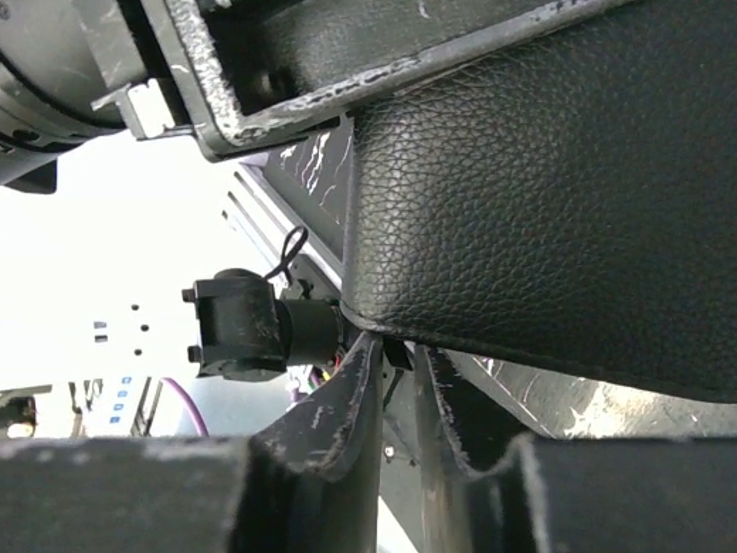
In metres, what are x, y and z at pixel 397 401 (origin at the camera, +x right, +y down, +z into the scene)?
(0.025, 0.108, 0.478)

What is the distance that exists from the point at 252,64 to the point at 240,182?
65.2 centimetres

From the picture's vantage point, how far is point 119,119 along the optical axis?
154mm

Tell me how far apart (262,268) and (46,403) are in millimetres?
921

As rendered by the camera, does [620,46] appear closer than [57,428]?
Yes

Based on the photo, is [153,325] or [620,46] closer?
[620,46]

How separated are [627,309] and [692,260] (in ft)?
0.052

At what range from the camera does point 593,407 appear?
339mm

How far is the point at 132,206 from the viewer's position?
709 mm

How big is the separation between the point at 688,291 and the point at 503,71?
57 millimetres

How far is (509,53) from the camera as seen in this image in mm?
107

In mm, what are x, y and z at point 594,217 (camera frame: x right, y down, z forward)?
(46, -12, 109)

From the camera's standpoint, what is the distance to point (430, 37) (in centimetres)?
10.1

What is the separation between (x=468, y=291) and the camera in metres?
0.121

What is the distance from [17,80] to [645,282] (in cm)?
15.0

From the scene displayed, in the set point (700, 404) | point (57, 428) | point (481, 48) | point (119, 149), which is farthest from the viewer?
point (57, 428)

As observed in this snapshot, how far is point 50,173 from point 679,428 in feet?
1.069

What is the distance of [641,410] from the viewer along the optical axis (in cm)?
31.5

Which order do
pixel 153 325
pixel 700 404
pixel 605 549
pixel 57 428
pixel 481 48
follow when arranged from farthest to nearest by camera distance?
pixel 57 428, pixel 153 325, pixel 700 404, pixel 481 48, pixel 605 549

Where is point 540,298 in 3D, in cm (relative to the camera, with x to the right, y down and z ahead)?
(3.7, 0.5, 11.7)

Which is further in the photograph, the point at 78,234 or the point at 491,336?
the point at 78,234

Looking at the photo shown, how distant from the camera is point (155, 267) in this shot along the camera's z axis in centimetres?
77.4

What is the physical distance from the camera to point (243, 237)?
0.725 m
